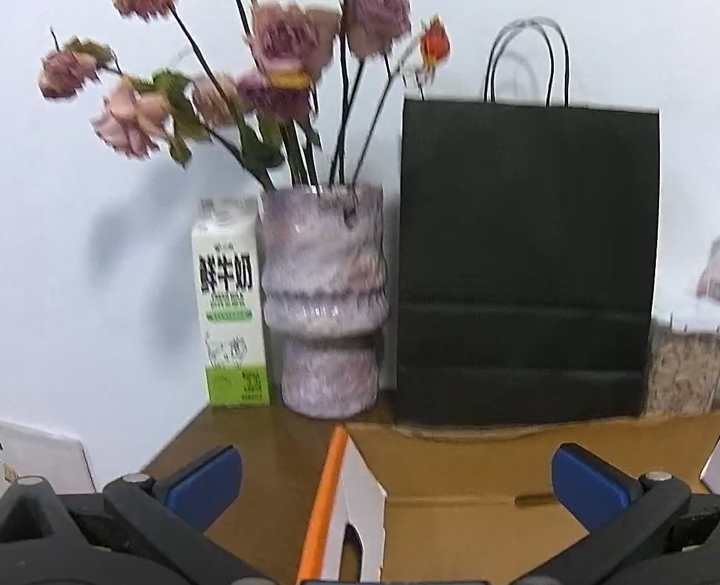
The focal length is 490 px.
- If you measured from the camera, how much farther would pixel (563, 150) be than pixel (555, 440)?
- 87 millimeters
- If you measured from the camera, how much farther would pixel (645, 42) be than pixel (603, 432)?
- 139 millimeters
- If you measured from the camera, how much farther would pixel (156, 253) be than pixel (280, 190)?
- 181 millimeters
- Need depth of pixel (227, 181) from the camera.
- 611 millimeters
